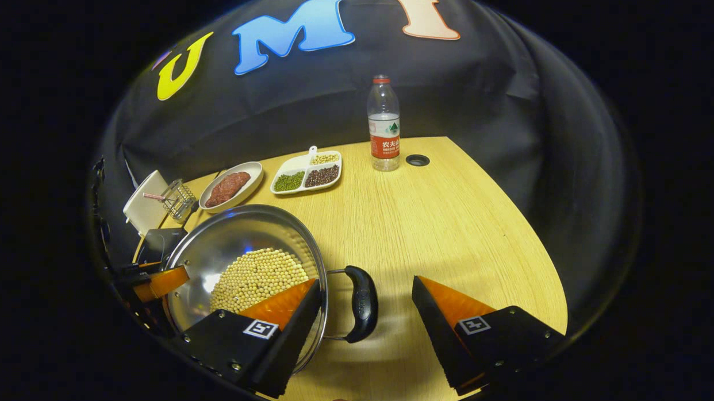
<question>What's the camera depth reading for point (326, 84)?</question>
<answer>387 mm</answer>
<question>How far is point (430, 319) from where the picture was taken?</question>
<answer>87 mm</answer>
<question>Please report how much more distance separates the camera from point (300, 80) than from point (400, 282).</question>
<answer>181 mm</answer>
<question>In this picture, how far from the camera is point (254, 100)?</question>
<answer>397 mm</answer>
